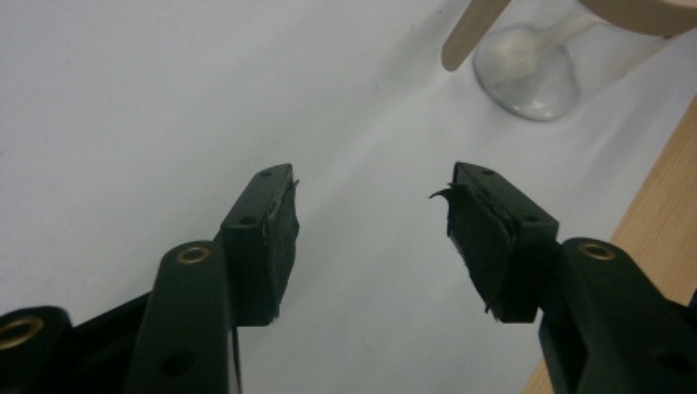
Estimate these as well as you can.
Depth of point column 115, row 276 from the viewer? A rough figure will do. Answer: about 17 centimeters
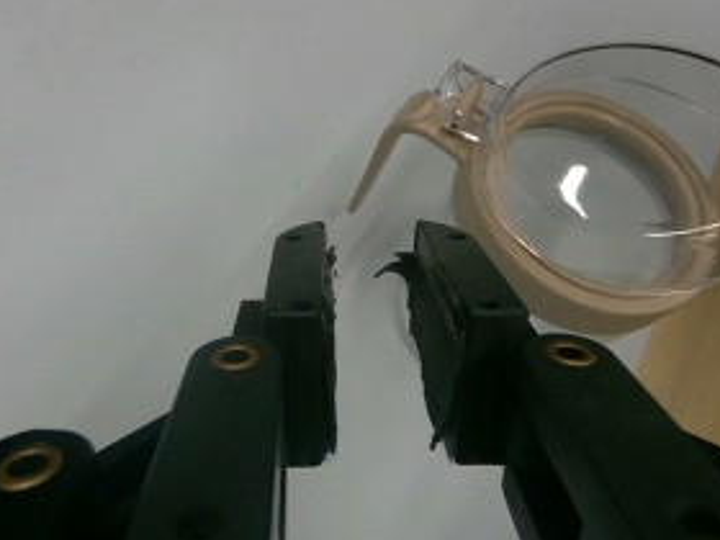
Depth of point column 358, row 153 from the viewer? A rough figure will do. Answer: about 28 centimeters
